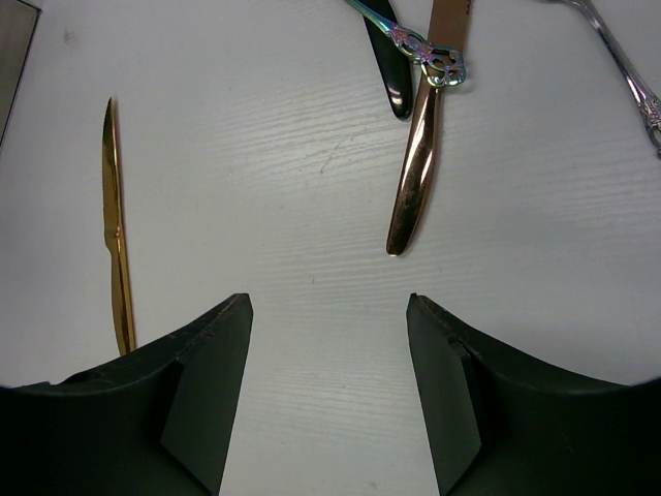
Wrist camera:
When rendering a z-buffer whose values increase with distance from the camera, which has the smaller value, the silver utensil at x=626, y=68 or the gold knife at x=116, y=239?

The silver utensil

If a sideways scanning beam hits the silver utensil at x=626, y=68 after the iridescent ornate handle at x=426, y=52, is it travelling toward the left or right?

Right

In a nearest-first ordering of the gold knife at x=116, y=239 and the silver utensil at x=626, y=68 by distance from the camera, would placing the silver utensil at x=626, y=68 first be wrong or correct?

Correct

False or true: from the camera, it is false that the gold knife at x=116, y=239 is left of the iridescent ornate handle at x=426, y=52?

False

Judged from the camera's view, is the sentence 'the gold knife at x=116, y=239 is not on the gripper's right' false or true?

True

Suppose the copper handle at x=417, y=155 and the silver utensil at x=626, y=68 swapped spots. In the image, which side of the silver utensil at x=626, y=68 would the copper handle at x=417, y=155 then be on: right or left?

Right

